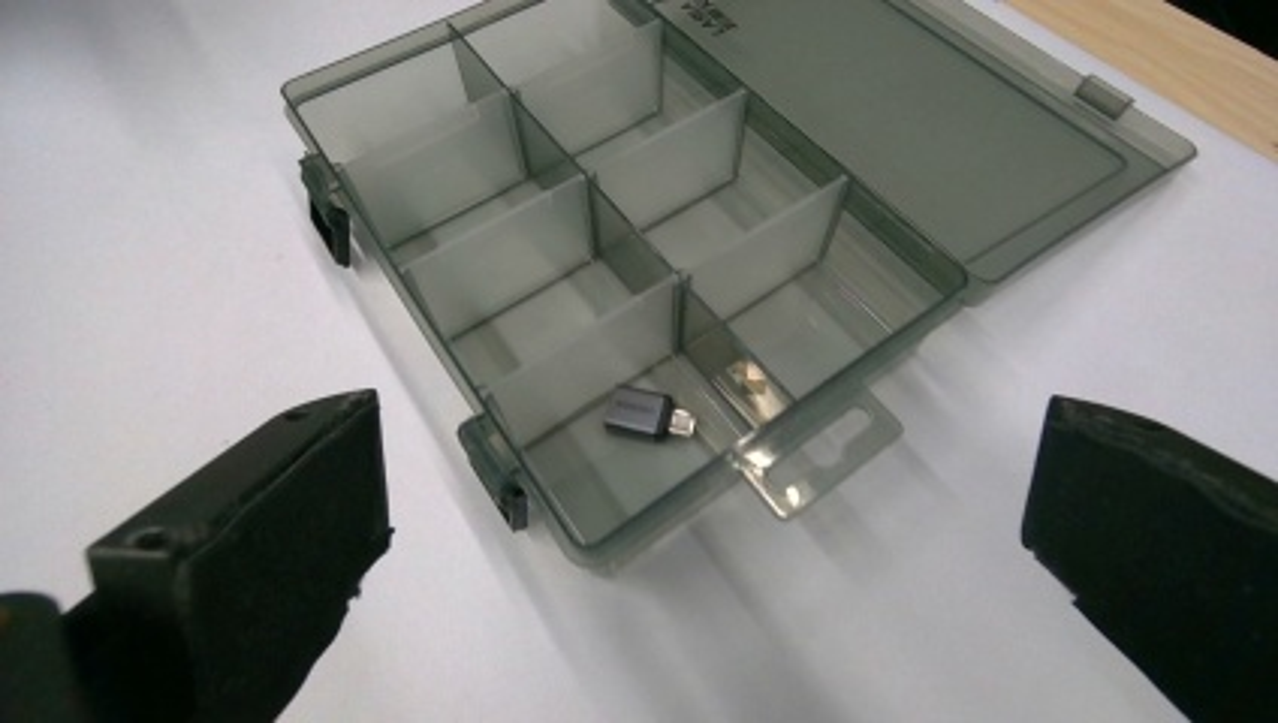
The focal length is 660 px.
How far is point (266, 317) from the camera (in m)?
0.229
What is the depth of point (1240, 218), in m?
0.235
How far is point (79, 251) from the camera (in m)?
0.246
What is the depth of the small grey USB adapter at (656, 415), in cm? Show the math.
Physical span ≈ 2.6 cm
Edge pixels: (610, 406), (695, 423)
Apparent span = √((695 − 610)² + (423 − 406)²) = 87 px
Distance from the camera = focal length × physical span / apparent span = 660 × 2.6 / 87 = 19.7 cm
